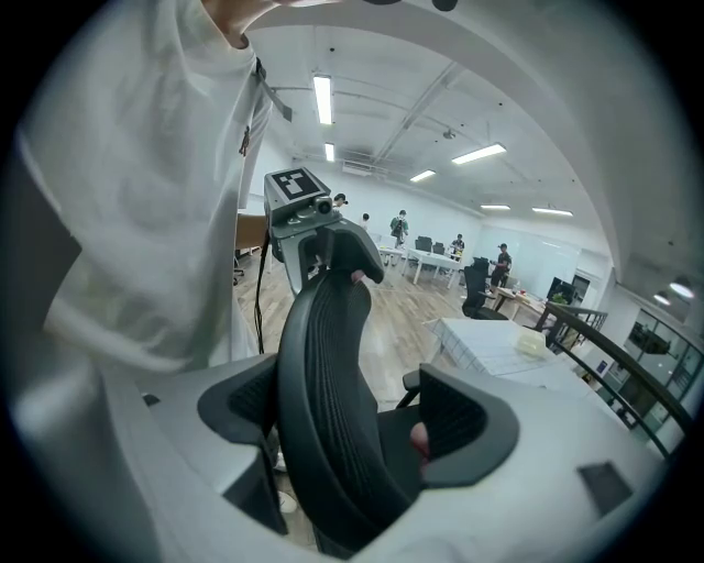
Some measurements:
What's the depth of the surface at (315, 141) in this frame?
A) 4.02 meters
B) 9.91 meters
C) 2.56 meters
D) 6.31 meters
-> A
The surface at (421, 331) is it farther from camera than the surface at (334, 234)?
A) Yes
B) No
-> A
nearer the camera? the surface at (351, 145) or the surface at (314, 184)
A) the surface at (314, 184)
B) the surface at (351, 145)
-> A
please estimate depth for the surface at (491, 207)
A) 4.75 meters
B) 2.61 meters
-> A
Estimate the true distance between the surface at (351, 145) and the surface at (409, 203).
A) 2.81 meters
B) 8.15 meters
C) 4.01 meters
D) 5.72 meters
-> A
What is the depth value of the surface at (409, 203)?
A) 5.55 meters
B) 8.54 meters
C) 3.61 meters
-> A
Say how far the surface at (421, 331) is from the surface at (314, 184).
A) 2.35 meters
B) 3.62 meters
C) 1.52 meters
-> A
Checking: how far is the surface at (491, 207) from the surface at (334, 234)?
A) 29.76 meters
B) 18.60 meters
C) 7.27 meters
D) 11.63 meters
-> C
